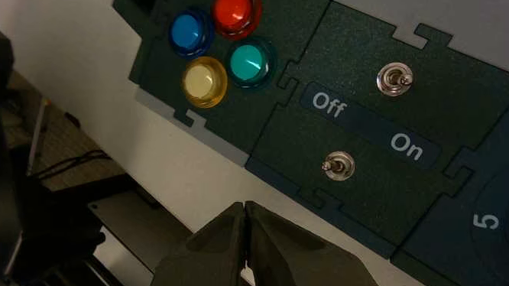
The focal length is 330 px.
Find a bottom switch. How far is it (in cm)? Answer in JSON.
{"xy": [338, 165], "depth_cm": 18.5}
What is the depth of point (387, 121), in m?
0.17
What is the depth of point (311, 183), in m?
0.19
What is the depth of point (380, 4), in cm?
16.9
